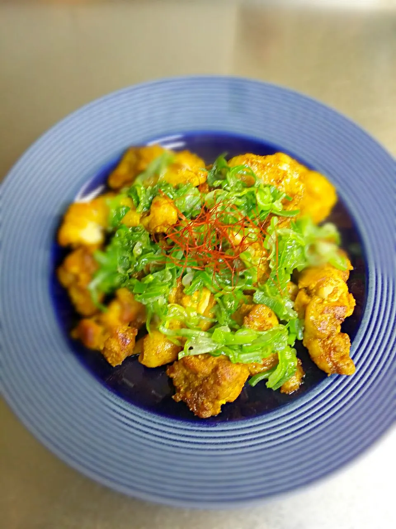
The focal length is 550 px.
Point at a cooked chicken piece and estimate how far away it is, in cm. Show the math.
Location: (326, 316)
Opposite edges: (320, 266), (333, 372)
Apparent span = sqrt((333 - 320)^2 + (372 - 266)^2) = 107 px
True span: about 6.6 cm
Distance from the camera = focal length * true span / apparent span = 550 * 6.6 / 107 = 33.9 cm
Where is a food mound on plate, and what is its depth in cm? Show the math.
Location: (209, 272)
Opposite edges: (60, 234), (353, 308)
Apparent span = sqrt((353 - 60)^2 + (308 - 234)^2) = 302 px
True span: about 19.2 cm
Distance from the camera = focal length * true span / apparent span = 550 * 19.2 / 302 = 35.0 cm
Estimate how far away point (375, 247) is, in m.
0.35
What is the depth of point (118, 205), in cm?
35.1
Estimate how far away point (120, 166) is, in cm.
36.6
